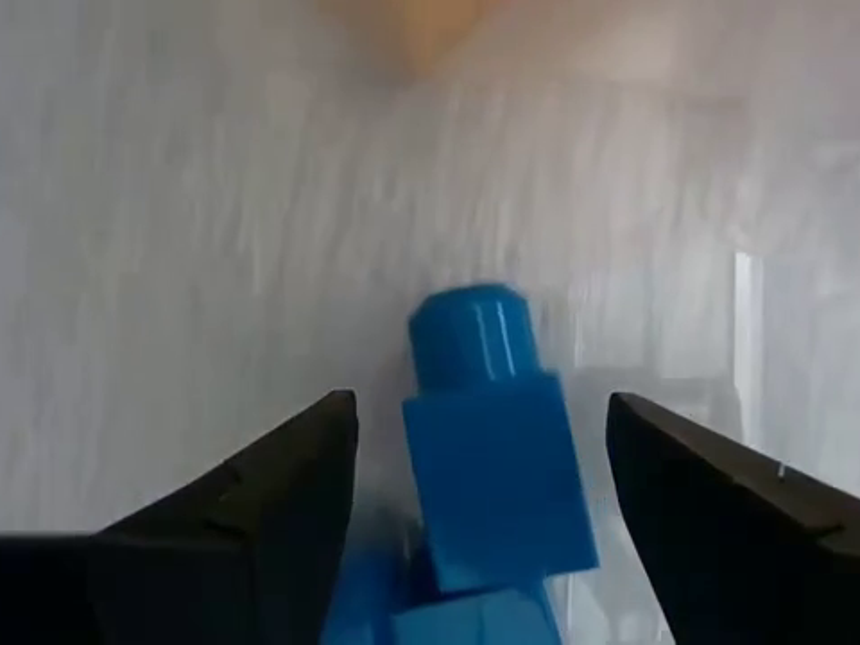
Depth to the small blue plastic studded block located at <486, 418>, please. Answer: 0.115 meters
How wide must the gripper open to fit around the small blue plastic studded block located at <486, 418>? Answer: 0.031 meters
